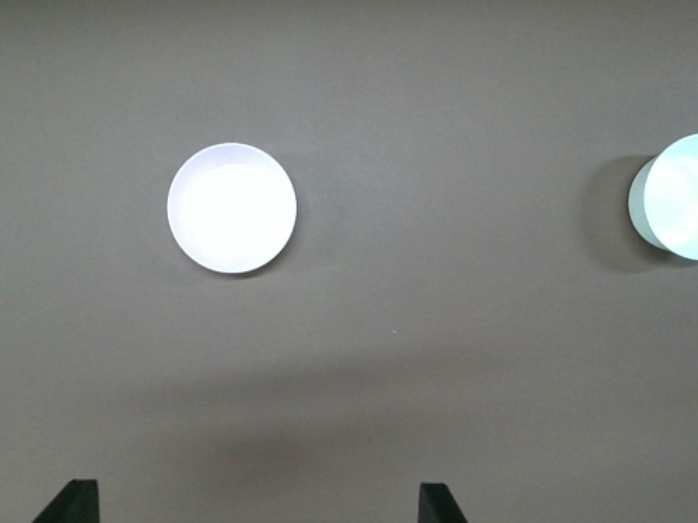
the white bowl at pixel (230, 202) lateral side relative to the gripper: Left.
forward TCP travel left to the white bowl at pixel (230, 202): 382 mm.
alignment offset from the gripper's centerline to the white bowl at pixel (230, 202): 55 mm to the left, then 114 mm up.
